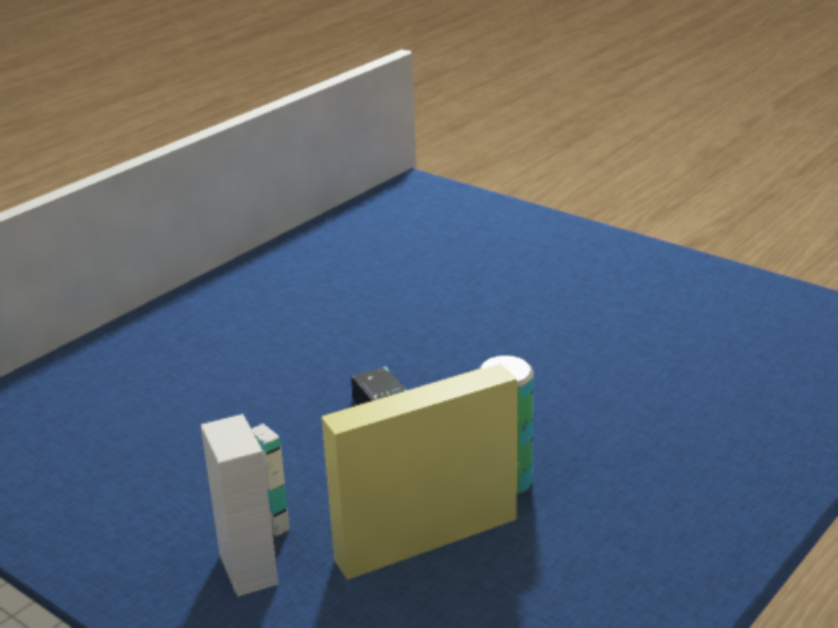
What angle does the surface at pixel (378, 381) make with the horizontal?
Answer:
0 deg
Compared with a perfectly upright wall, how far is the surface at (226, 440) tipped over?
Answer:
90 deg
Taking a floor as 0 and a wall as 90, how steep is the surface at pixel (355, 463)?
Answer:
90 deg
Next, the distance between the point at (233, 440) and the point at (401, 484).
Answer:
16 cm
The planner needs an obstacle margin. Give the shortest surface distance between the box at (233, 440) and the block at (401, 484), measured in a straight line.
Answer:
6 cm
